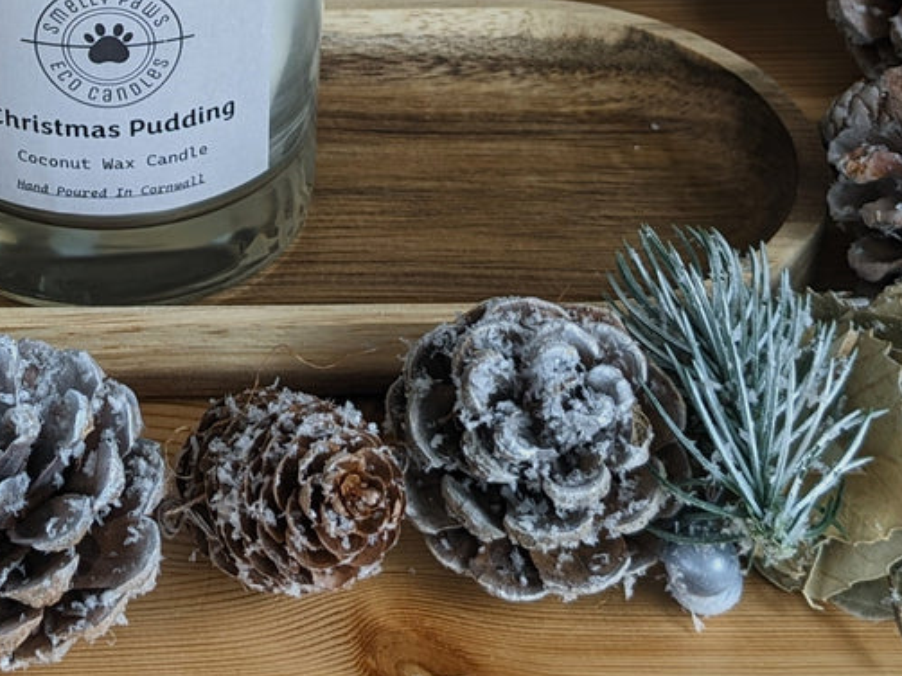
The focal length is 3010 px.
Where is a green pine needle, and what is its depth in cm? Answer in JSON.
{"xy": [746, 389], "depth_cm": 48.2}
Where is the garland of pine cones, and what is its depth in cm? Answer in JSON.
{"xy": [45, 432], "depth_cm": 47.8}
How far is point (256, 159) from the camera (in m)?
0.539
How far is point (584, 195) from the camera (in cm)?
57.4
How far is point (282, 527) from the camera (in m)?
0.478
